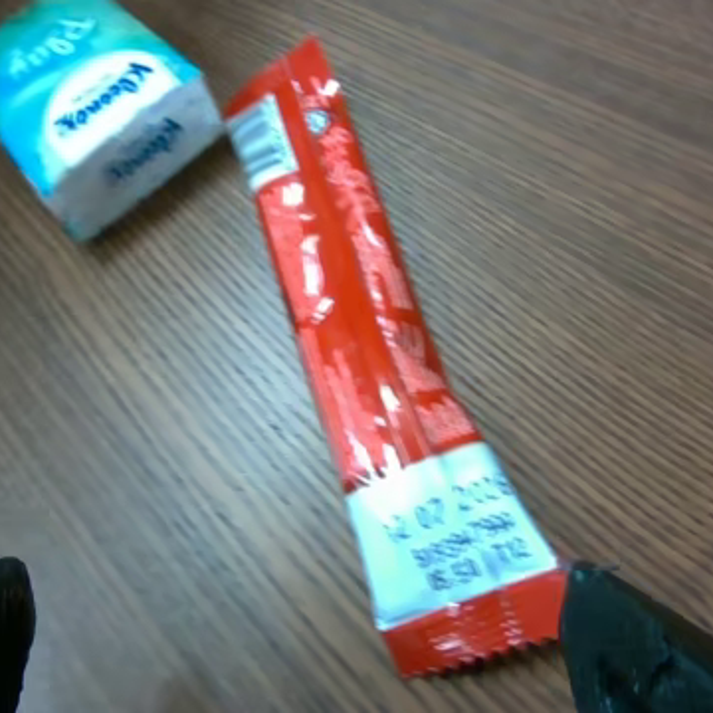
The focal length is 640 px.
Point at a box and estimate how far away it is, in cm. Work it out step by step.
Location: (94, 101)
Endpoints: (12, 155), (166, 43)
Apparent span = √((166 - 12)² + (155 - 43)²) = 190 px
Physical span ≈ 5.0 cm
Depth = focal length · physical span / apparent span = 640 · 5.0 / 190 = 16.8 cm
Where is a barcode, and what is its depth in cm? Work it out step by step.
Location: (256, 127)
Endpoints: (237, 152), (286, 134)
Apparent span = √((286 - 237)² + (152 - 134)²) = 52 px
Physical span ≈ 1.4 cm
Depth = focal length · physical span / apparent span = 640 · 1.4 / 52 = 17.2 cm
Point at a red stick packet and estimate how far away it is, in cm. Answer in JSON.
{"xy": [464, 573], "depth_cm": 11.0}
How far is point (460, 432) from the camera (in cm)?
12.0
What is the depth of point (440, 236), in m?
0.154
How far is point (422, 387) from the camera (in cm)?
12.7
